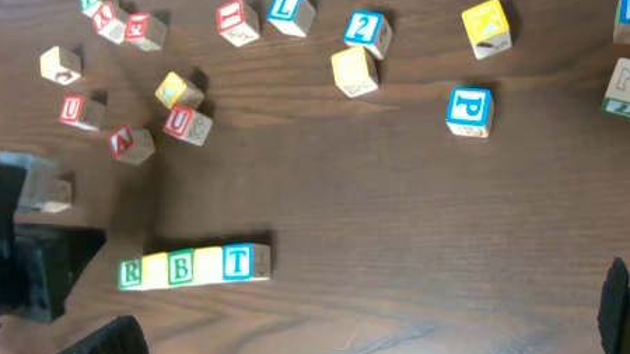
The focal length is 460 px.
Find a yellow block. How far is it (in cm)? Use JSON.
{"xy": [486, 25], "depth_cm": 35.2}
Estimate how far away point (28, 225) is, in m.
0.378
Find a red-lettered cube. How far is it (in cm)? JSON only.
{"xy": [188, 125], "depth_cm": 44.0}
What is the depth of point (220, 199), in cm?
44.2
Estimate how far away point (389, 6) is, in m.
0.423
